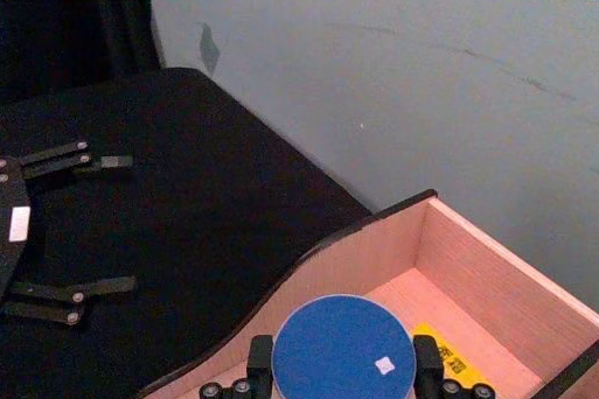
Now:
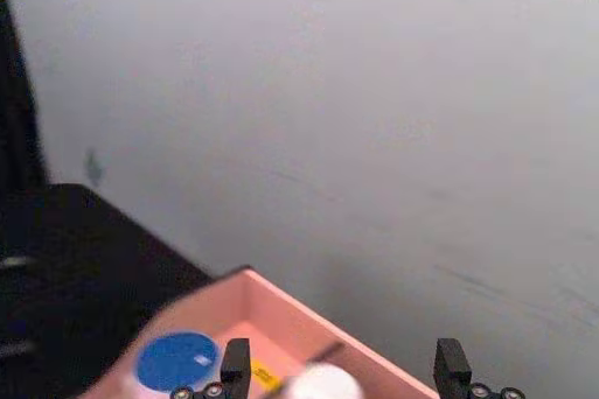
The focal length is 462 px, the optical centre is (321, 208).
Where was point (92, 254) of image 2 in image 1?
[207, 152]
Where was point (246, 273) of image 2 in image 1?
[430, 203]
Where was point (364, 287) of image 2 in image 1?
[594, 235]
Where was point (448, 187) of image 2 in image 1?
out of view
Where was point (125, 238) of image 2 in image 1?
[243, 134]
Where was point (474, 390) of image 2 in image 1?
on the gripper
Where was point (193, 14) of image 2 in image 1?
out of view
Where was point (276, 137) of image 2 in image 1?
out of view
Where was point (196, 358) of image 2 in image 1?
[375, 351]
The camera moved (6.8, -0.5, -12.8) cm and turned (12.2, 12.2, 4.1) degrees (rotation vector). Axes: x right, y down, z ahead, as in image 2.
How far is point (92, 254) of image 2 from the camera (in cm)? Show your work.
Same point in image 1: (207, 152)
Lens distortion: small
With the camera's turn undone = (207, 152) rotated by (-12.2, -12.2, -4.1) degrees = (95, 263)
Disparity in y = 263 − 254 = 9 px, too small to triangulate
Depth by eye ≈ 62.5 cm
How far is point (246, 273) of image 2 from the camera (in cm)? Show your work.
Same point in image 1: (430, 203)
Lens distortion: small
With the camera's turn undone = (430, 203) rotated by (-12.2, -12.2, -4.1) degrees = (333, 297)
Disparity in x = 333 − 246 = 87 px
Pixels from centre = 333 − 321 = 12 px
Depth = (focal length × move right − pixels from centre × move ahead) ÷ disparity = (462 × 6.8 − 12 × (-12.8)) ÷ 87 = (3141.6 − (-153.6)) ÷ 87 = 3295.2 ÷ 87 = 37.9 cm
